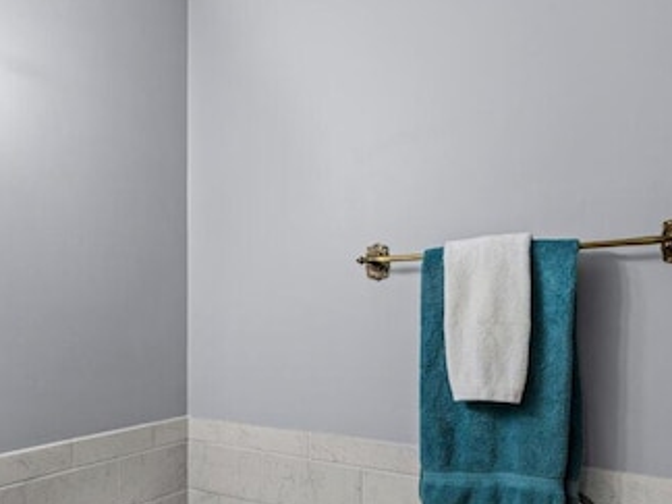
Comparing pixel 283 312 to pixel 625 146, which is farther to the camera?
pixel 283 312

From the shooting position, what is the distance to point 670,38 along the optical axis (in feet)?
4.74

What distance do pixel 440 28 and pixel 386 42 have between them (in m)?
0.14

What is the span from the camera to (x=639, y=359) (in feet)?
4.65

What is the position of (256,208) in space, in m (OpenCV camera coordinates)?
(-0.24, -0.12, 1.88)

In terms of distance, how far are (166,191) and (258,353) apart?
57cm

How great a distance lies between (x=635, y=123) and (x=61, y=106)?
4.27ft

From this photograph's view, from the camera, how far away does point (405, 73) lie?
1701 millimetres

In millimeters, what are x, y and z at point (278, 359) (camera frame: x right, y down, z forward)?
(-166, 305, 1808)

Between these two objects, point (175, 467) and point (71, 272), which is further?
point (175, 467)

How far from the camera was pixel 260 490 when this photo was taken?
1799 millimetres

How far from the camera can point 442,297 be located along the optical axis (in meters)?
1.51

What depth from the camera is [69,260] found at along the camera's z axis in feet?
5.20

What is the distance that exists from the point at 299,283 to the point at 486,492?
2.30 ft

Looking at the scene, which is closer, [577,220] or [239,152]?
[577,220]

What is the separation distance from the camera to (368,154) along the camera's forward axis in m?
1.73

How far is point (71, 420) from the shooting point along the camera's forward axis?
5.09 ft

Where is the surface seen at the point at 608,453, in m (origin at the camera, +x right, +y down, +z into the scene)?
(0.54, 0.41, 1.42)

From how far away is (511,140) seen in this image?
1575 millimetres

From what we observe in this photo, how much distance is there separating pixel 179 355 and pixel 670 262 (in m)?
1.27

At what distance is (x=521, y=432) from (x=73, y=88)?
1347 millimetres
